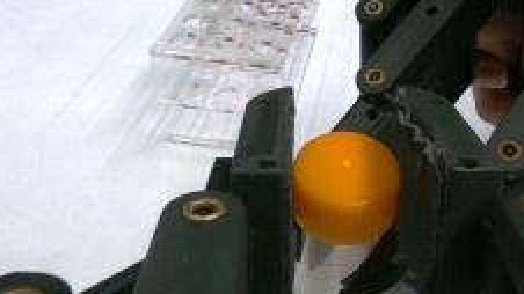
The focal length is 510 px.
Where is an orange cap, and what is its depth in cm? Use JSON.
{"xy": [346, 165], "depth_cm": 9.6}
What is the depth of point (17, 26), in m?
0.448
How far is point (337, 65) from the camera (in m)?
0.409
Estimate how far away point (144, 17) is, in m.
0.465
